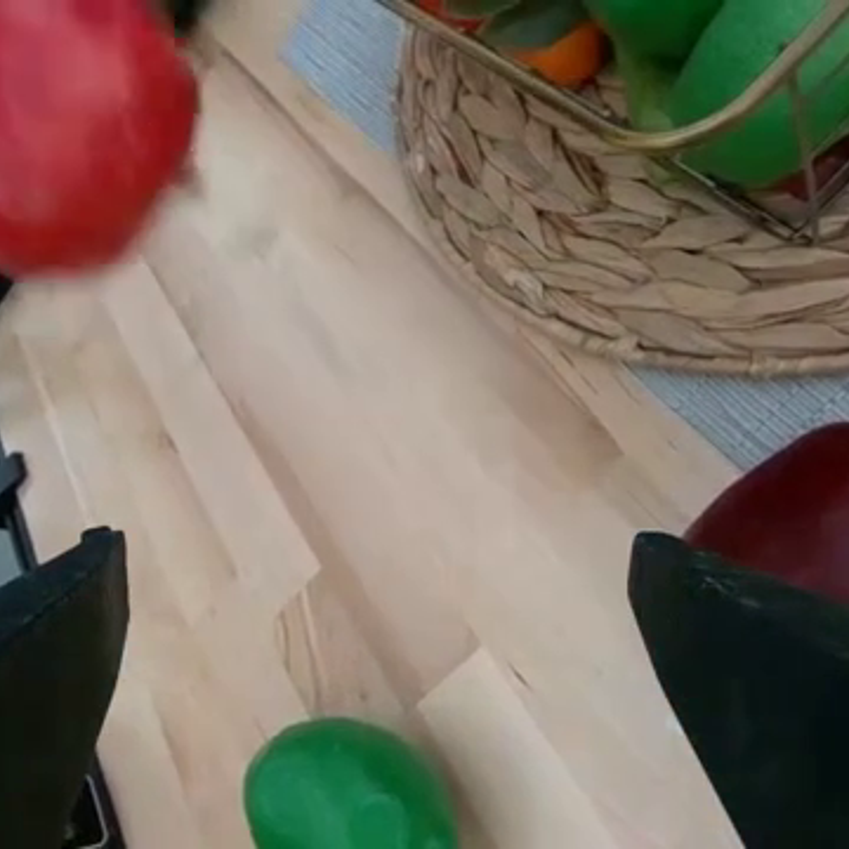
* **the dark red pepper near column 847, row 517 left or right of hand:** right
* **the dark red pepper near column 847, row 517 camera distance:** 19.1 cm
